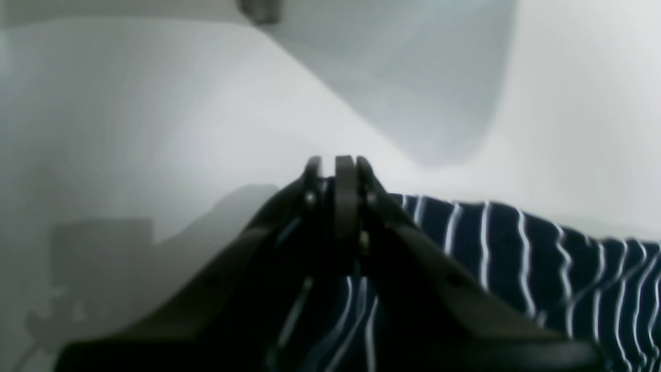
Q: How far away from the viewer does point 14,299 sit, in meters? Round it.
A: About 0.15 m.
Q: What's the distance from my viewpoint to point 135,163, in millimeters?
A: Maybe 168 mm.
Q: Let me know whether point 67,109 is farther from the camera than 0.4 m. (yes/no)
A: no
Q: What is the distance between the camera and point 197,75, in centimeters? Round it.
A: That's 18 cm.
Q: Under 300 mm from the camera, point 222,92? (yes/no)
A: yes
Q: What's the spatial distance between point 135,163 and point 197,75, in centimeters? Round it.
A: approx 7 cm
